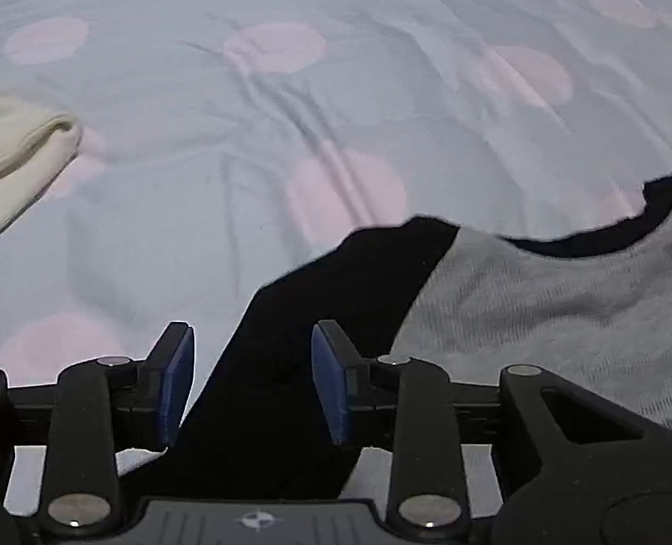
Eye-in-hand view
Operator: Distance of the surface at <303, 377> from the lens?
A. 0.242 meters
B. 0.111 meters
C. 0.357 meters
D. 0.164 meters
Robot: A.
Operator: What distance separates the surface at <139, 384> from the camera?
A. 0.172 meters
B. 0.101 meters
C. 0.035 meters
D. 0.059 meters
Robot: B.
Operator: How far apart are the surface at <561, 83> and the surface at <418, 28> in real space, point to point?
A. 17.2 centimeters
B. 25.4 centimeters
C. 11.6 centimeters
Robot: C.
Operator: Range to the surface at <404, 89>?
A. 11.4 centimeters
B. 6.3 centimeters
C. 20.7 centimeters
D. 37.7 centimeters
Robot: D.
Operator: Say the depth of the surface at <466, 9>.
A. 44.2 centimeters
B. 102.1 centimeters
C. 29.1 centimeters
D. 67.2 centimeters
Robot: A.
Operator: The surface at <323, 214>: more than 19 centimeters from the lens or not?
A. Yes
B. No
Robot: A.
